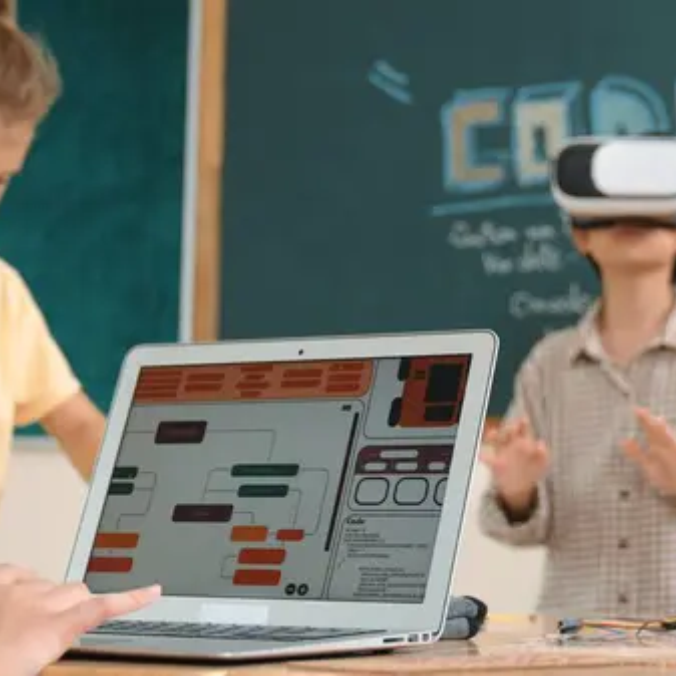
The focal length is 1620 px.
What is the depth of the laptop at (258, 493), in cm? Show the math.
Edge pixels: (87, 490), (469, 488)
True size ~ 31.2 cm
Size in the image = sqrt((469 - 87)**2 + (490 - 488)**2) = 382 px
Depth = focal length * true size / size in the image = 1620 * 31.2 / 382 = 132.3 cm
